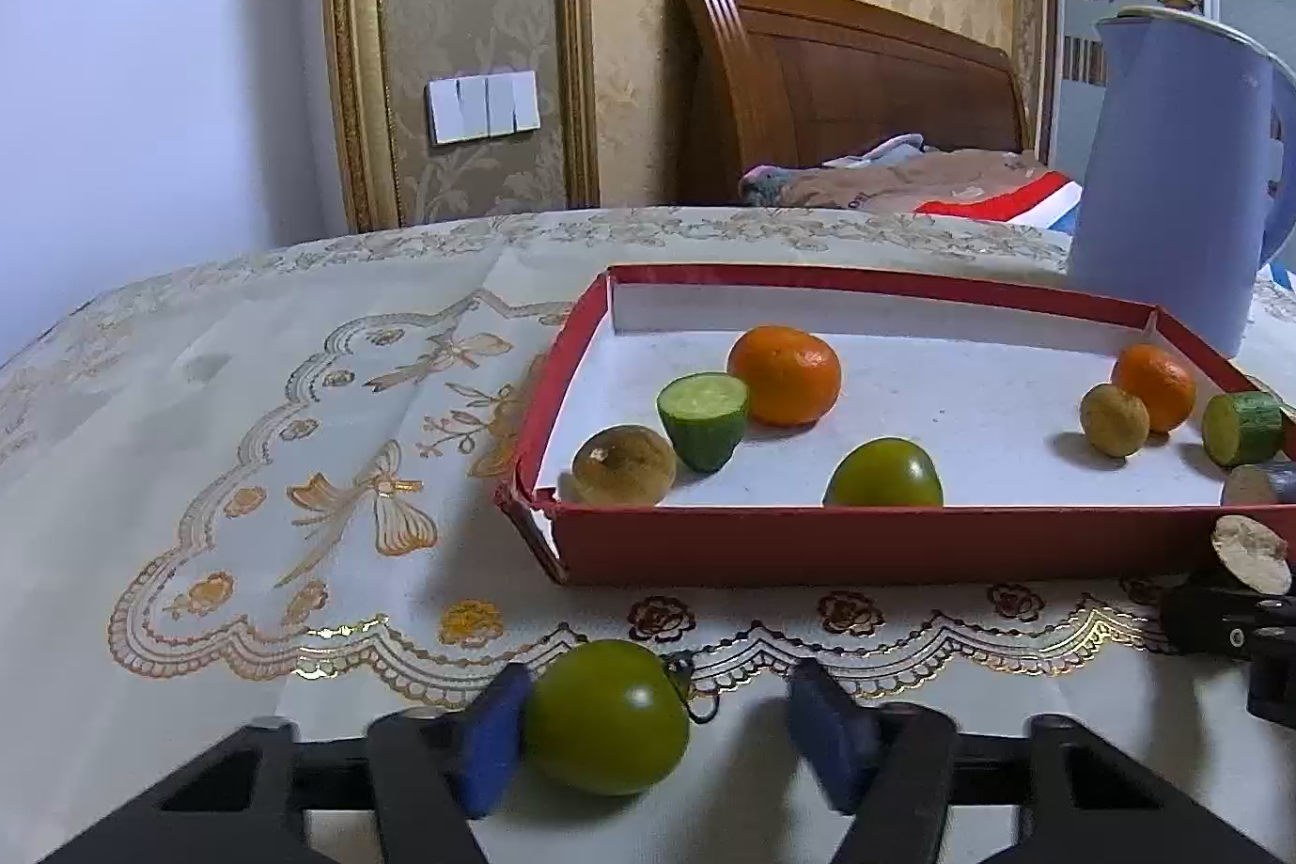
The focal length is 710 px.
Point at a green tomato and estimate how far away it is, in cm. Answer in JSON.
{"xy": [602, 722], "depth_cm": 13.3}
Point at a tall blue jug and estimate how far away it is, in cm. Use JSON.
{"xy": [1177, 221], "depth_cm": 33.5}
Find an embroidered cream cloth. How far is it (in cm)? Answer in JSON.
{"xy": [216, 506], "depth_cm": 23.5}
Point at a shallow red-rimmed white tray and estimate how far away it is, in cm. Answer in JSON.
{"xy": [978, 369], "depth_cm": 31.1}
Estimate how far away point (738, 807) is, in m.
0.143
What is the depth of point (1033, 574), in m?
0.193
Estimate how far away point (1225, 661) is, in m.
0.163
